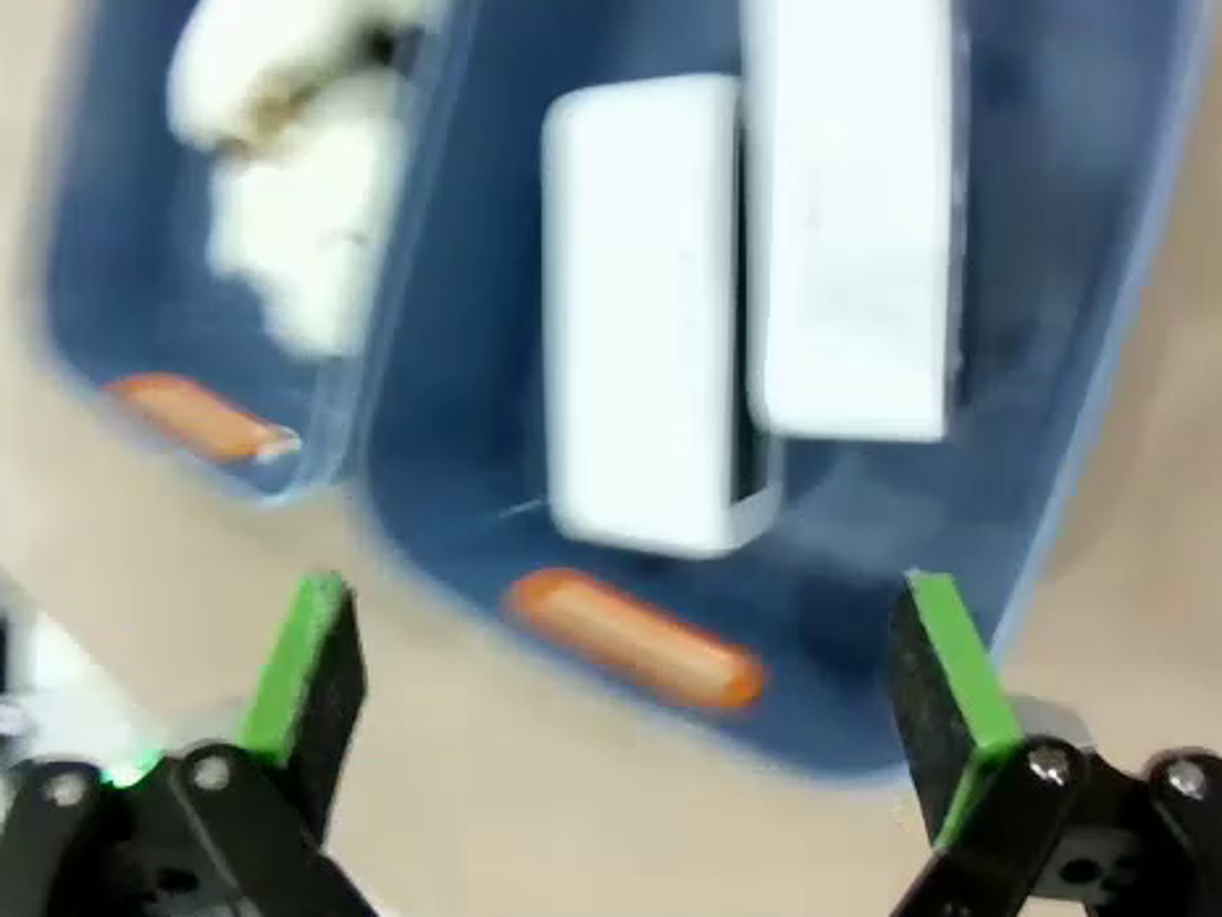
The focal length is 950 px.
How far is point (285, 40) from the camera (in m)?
0.318
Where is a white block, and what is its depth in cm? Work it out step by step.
Pixel: (847, 19)
Edge pixels: (751, 193), (961, 188)
Span in the image = sqrt((961 - 751)^2 + (193 - 188)^2) = 210 px
Actual span: about 5.6 cm
Depth = focal length * actual span / span in the image = 950 * 5.6 / 210 = 25.3 cm
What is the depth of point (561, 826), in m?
0.376
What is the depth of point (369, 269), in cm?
28.7
